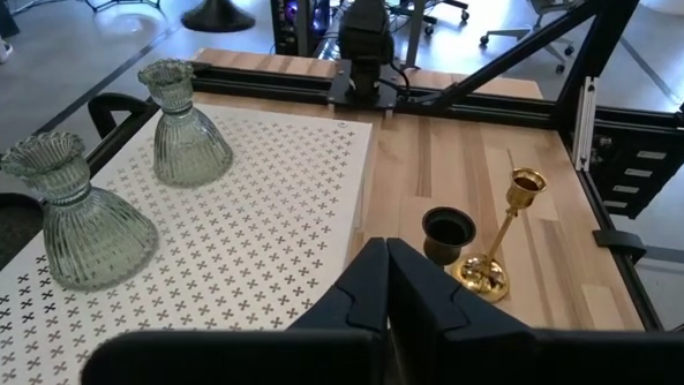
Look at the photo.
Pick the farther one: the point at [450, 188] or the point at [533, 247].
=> the point at [450, 188]
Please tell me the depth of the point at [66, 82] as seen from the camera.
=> 108.3 inches
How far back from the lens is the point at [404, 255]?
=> 3.6 inches
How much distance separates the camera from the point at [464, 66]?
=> 110.8 inches
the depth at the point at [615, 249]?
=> 20.0 inches
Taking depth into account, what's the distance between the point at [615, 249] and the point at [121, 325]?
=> 23.2 inches
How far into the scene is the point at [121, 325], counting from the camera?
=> 9.8 inches
